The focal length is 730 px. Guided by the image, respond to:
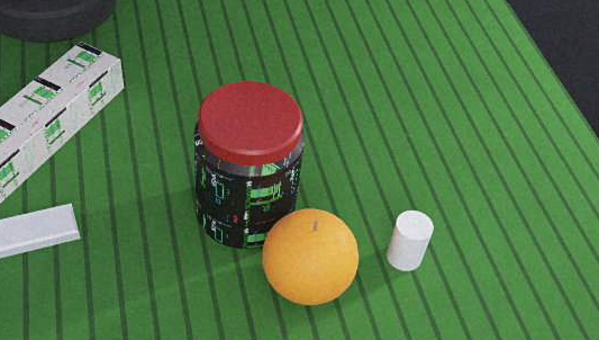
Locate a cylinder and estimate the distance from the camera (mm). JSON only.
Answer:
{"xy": [409, 240], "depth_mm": 545}

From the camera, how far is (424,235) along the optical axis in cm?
54.7

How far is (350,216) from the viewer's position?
0.605m

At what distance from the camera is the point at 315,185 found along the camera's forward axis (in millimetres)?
625

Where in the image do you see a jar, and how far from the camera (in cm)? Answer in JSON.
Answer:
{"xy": [246, 161], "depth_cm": 49.7}

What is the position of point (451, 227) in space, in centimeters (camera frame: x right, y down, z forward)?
(12.6, 4.8, 60.7)

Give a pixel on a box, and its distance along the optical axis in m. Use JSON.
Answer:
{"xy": [25, 132], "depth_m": 0.587}

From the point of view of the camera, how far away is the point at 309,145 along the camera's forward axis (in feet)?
2.150

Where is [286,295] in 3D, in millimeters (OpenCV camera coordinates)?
(-10, 89, 519)

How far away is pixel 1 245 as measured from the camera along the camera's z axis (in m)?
0.541

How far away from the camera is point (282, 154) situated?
19.85 inches

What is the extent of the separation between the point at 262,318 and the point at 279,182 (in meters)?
0.101

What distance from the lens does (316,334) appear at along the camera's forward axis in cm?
52.8

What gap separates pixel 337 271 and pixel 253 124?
0.117 m

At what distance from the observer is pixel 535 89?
735mm
